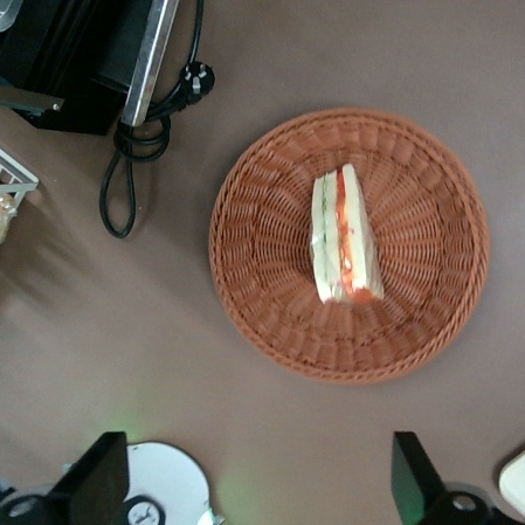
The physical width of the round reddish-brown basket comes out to 294 mm.
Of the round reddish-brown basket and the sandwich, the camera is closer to the sandwich.
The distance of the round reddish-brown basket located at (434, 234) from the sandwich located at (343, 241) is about 127 mm.
